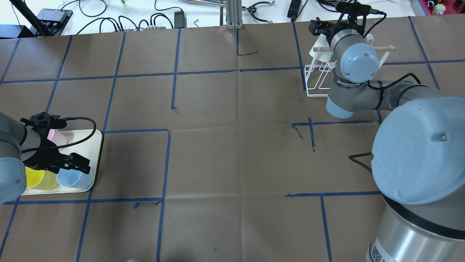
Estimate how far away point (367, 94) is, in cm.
61.7
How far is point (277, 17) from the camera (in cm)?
119.4
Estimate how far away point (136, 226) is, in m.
0.768
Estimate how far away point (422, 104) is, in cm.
27.1
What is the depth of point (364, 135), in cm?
84.7
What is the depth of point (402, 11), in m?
1.159
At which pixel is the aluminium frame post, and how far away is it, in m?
(233, 7), 0.972 m
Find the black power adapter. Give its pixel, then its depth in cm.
(180, 20), 120.0 cm
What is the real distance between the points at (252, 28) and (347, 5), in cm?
50.4
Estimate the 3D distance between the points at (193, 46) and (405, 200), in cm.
94.3
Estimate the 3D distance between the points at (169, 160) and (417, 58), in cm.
99.0
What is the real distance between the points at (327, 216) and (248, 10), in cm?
96.8
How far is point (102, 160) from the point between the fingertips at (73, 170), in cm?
14.6
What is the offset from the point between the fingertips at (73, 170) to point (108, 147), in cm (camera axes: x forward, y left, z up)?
15.8, -1.9, 5.6
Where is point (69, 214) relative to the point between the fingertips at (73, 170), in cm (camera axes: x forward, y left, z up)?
7.5, 6.1, -14.9
